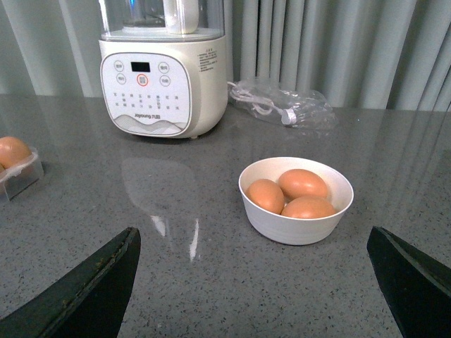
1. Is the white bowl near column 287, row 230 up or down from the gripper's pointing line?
It's down.
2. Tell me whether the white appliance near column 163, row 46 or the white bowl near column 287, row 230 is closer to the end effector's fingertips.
The answer is the white bowl.
